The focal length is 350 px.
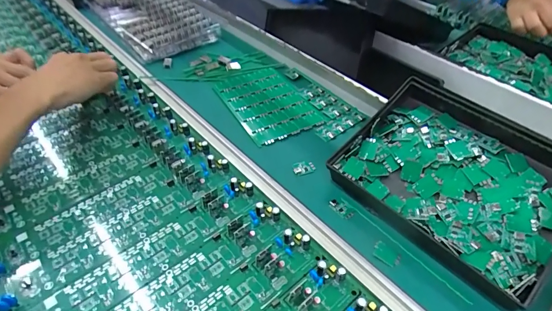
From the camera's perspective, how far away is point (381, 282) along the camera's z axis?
0.342m

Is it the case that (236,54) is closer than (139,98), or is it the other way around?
(139,98)

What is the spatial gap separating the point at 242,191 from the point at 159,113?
206 mm

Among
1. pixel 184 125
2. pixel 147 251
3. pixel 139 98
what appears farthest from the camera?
pixel 139 98

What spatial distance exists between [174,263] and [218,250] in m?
0.047

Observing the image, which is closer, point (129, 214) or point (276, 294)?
point (276, 294)

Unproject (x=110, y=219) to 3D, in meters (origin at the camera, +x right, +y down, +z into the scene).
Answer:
(-0.190, 0.074, 0.402)

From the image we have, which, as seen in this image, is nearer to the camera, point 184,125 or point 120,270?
point 120,270

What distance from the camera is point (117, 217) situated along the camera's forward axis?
404mm

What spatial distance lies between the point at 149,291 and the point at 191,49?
48.3 cm

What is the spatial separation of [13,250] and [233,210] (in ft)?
0.770

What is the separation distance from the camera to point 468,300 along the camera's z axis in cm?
32.9

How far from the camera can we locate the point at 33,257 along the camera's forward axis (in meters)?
0.367

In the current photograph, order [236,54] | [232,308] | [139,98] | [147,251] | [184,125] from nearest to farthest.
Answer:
[232,308]
[147,251]
[184,125]
[139,98]
[236,54]

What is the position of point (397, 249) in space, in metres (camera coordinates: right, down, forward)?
(0.126, 0.098, 0.362)

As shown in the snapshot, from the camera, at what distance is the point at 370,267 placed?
1.146 ft

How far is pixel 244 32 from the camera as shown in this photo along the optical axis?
2.301 ft

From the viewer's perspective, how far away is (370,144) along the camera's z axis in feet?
1.406

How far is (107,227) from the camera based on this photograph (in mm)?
395

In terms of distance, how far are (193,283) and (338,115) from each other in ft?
1.017

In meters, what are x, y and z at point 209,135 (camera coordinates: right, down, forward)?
(-0.096, -0.029, 0.502)

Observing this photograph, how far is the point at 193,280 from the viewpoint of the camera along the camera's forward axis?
0.352 metres

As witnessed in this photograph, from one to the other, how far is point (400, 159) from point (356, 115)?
0.134 m
